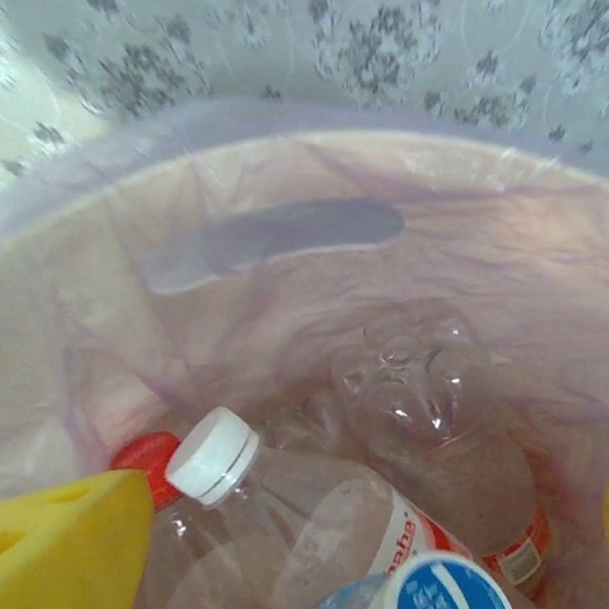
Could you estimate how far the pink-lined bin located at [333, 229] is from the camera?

175 mm

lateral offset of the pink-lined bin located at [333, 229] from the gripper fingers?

Left 13 mm

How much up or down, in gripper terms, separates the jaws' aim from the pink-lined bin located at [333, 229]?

Up 16 mm

